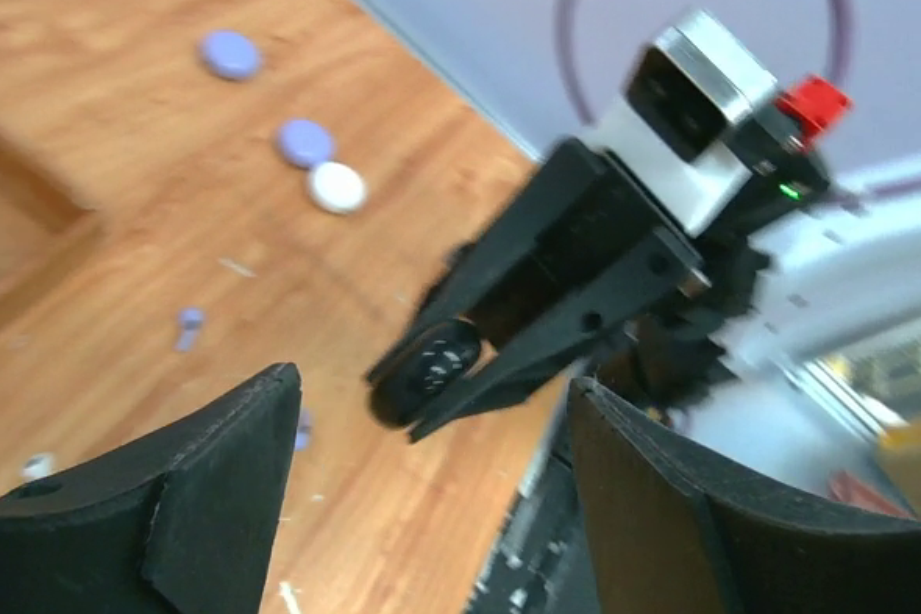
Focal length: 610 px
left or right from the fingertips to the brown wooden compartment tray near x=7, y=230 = left
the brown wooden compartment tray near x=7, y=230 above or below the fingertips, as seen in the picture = above
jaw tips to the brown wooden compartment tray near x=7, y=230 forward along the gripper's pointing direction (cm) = 21.0
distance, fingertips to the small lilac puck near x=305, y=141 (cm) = 44.7
